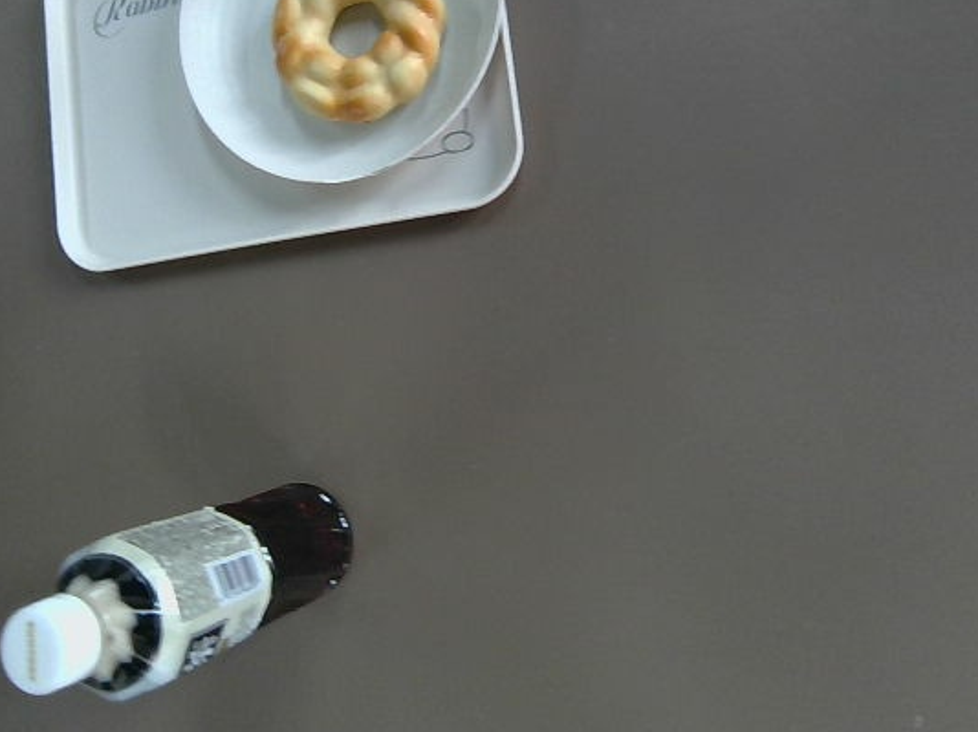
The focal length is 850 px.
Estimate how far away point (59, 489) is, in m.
0.548
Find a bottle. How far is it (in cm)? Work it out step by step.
Position in the image: (173, 590)
Endpoints: (145, 526), (205, 661)
Span in pixels = sqrt((205 - 145)^2 + (661 - 526)^2) = 148 px
Real span ≈ 6.0 cm
Distance from the camera = focal length * real span / span in pixels = 850 * 6.0 / 148 = 34.5 cm
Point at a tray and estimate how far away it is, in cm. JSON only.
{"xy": [149, 191], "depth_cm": 54.5}
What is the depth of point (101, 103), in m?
0.562
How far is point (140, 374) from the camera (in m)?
0.537
